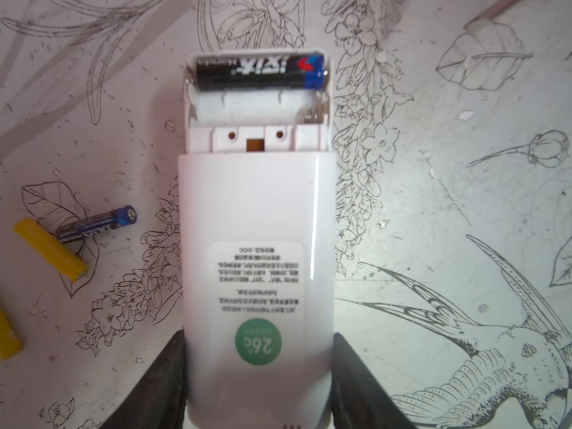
For this image, determine the depth of point (248, 142). Answer in centimetres. Reply in plain English. Answer: 7.9cm, roughly.
Is point (118, 314) nearer than 10cm to the camera or not? Answer: no
How far off is point (172, 207) from whoever took this picture (centimetres)? Reply in plain English. Answer: The depth is 13.3cm.
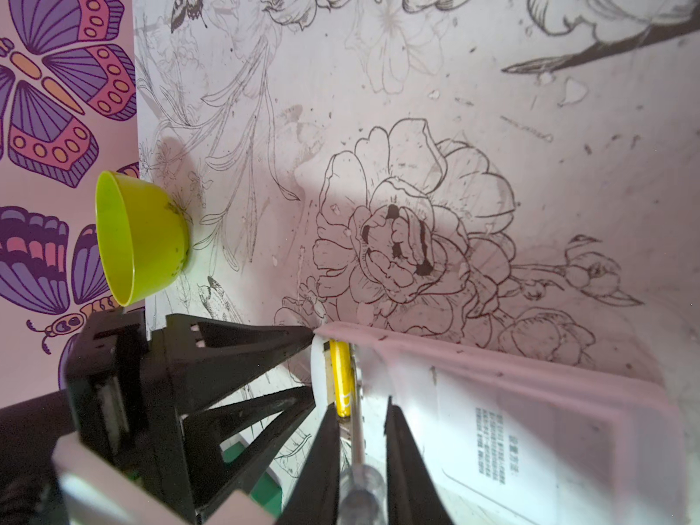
For this image, determine the depth of point (299, 271). Answer in centimetres. Reply in plain English. Answer: 19.0cm, roughly.
Is point (179, 134) nearer than 20cm to the camera or not? Answer: no
How far off is point (328, 193) from whoever took this picture (centimetres)? Reply in plain English. Answer: The depth is 16.4cm.
